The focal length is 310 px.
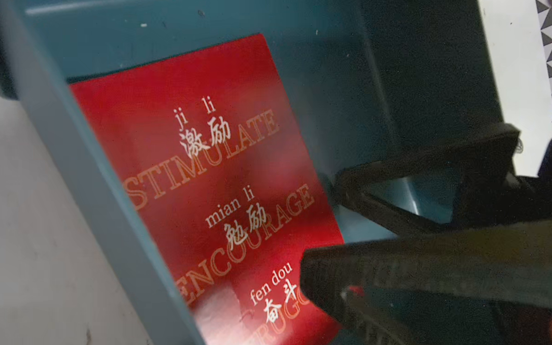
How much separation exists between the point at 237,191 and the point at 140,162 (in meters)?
0.04

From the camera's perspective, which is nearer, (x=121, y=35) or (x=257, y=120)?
(x=121, y=35)

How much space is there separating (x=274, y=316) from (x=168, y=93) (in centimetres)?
10.1

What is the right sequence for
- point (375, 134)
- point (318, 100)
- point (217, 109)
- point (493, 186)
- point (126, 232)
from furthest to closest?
1. point (375, 134)
2. point (318, 100)
3. point (493, 186)
4. point (217, 109)
5. point (126, 232)

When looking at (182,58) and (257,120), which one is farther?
(257,120)

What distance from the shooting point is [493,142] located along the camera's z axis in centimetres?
14.4

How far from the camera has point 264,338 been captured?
5.29 inches

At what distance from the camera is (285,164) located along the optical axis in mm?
153

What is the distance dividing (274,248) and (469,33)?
14.5 centimetres

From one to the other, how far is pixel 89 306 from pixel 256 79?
10.9cm

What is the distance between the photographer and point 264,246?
5.49 inches

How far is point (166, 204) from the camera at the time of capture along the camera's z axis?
0.11 meters

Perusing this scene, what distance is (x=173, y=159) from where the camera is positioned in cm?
11.3

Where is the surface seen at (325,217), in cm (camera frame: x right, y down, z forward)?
(2.5, 2.3, 16.7)

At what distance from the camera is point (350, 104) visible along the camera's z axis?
19.4cm

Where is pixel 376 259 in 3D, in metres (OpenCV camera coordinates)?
(0.029, 0.024, 0.094)

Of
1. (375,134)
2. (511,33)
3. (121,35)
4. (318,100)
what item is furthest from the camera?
(511,33)

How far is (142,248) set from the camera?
0.07 meters

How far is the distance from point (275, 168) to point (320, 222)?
0.04 m

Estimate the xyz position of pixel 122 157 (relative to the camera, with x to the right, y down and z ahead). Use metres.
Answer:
(-0.052, -0.005, 0.100)

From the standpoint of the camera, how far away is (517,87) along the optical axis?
16.58 inches

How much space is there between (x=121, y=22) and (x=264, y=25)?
0.07m

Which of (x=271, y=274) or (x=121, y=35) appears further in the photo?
(x=271, y=274)
